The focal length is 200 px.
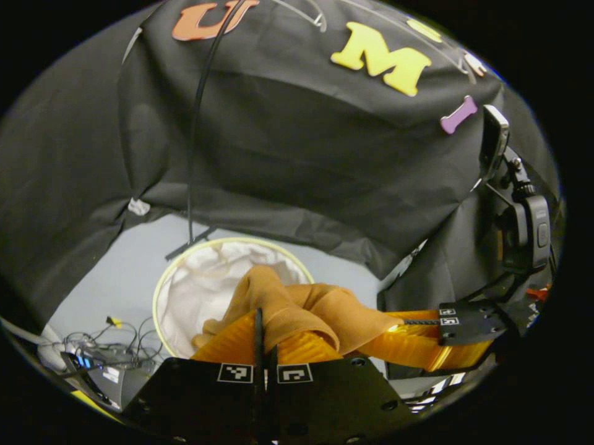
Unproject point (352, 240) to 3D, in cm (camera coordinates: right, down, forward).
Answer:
(31.8, 11.0, 108.3)

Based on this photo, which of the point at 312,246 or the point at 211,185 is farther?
the point at 312,246

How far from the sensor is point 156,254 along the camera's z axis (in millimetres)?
772

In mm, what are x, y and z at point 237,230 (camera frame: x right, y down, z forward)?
(-301, 44, 977)

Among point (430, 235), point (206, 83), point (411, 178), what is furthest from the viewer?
point (430, 235)

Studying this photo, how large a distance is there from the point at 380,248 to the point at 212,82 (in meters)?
1.236

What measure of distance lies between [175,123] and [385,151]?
0.800 m

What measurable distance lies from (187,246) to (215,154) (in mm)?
521

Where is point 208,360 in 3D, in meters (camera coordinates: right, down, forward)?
(-0.042, 0.081, 0.071)

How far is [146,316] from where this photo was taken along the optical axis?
584 millimetres

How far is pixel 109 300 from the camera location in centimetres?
53.6

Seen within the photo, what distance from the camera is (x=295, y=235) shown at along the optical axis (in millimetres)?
1022

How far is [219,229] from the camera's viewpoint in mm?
969

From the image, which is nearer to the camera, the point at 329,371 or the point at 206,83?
the point at 329,371

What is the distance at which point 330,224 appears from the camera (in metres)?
0.985

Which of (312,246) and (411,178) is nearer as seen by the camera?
(411,178)

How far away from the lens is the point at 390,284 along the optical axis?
1169 mm

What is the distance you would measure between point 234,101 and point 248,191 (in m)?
0.434

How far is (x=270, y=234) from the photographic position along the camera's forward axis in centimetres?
100.7

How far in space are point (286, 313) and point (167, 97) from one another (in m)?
0.813

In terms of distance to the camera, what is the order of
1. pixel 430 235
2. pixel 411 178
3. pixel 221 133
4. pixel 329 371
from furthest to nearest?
pixel 430 235
pixel 411 178
pixel 221 133
pixel 329 371

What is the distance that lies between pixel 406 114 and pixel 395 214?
551mm

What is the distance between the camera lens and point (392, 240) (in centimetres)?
102.7
